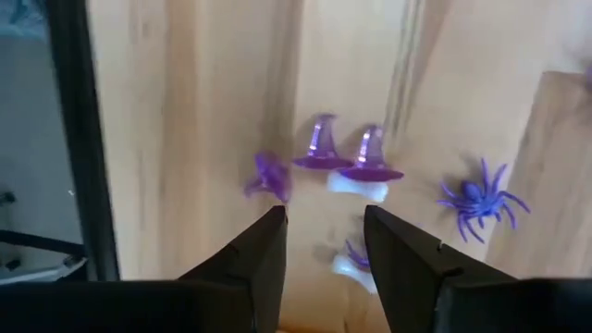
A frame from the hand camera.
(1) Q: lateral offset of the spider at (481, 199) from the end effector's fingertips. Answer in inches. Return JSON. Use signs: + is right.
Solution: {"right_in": 2.4}
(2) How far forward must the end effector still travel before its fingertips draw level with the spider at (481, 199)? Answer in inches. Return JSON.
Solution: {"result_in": 0.5}
